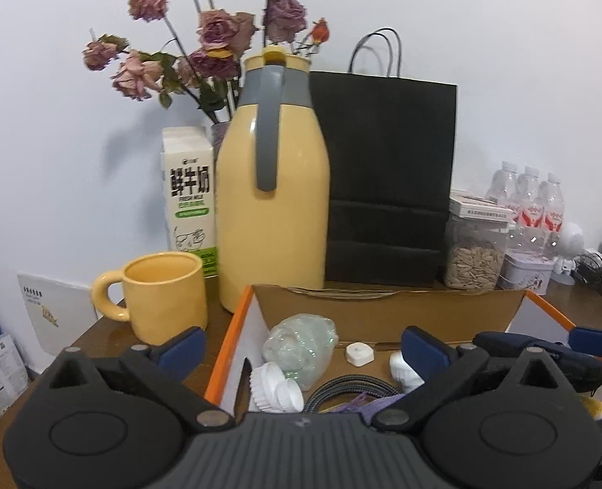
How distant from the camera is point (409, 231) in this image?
451 millimetres

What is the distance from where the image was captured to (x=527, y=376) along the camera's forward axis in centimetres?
7.0

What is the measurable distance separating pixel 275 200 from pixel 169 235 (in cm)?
20.0

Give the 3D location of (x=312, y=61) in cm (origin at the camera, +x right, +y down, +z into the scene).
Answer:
(2.1, -33.4, 49.1)

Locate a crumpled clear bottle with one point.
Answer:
(301,344)

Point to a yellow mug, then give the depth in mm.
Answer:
[161, 295], 277 mm

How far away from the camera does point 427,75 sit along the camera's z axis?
0.475 metres

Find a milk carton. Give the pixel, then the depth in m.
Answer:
[188, 195], 0.416 m

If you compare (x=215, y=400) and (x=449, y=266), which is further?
(x=449, y=266)

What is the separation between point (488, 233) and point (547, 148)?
0.307 metres

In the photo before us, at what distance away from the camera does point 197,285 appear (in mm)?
307

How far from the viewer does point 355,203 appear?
0.456 meters

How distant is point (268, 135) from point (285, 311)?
16.9cm

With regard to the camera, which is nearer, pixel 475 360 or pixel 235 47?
pixel 475 360

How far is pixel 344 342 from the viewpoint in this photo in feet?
1.025

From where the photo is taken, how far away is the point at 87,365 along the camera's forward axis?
7.0 cm

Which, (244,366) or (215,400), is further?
(244,366)

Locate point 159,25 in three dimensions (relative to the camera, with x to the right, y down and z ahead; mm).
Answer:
(-305, -474, 484)

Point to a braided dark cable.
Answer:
(347,389)

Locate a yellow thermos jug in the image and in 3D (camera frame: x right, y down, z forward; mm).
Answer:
(273, 208), at (-29, -38, 317)

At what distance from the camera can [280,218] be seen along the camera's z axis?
322mm

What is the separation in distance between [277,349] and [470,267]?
359 millimetres

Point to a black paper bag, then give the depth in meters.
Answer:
(388, 175), 0.439 meters
